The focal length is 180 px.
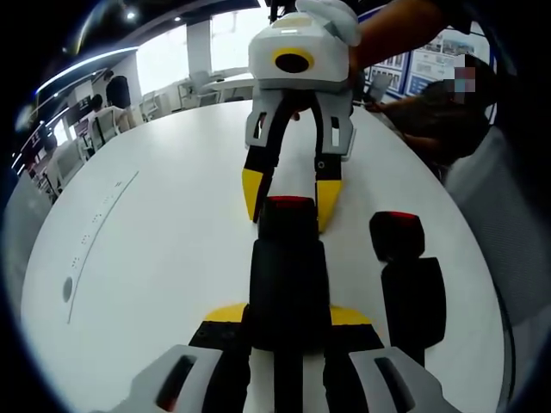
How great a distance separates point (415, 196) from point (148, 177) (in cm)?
41.0

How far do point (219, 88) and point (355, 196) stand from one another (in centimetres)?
192.0

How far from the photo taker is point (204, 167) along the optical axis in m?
0.24

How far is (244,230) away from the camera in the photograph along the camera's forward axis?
0.17 m

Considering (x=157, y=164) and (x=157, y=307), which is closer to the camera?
(x=157, y=307)

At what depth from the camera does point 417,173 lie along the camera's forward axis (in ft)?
0.82

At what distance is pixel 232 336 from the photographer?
69 mm

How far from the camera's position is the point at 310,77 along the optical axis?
0.11 metres

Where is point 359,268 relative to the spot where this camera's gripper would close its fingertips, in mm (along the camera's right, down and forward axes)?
(61, -18, 28)

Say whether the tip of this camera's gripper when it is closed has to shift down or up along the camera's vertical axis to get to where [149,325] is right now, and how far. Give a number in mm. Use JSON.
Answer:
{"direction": "down", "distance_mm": 29}

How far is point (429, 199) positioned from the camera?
0.677 ft

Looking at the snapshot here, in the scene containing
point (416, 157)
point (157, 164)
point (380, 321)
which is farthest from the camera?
point (416, 157)

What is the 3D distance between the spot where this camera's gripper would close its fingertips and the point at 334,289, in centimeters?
4.0

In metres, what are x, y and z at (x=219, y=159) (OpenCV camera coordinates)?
(-0.097, -0.093, 0.253)

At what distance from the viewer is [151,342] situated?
0.305 feet

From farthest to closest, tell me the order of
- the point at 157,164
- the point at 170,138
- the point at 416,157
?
the point at 170,138 → the point at 416,157 → the point at 157,164

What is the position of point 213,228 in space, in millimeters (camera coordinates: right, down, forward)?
(-69, 7, 170)

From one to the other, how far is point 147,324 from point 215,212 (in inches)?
5.24

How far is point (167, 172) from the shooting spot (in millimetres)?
238

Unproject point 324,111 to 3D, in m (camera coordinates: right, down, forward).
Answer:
(0.034, -0.094, 0.134)

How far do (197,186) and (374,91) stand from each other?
6.096 ft

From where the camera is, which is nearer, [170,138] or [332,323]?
[332,323]

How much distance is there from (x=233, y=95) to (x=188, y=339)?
103.28 inches

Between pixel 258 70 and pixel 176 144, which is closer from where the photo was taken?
pixel 258 70

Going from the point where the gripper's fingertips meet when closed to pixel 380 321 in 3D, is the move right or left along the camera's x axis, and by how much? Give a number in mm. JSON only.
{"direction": "right", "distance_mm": 72}

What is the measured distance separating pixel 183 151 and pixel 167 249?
0.698 feet

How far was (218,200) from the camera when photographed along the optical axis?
7.69 inches
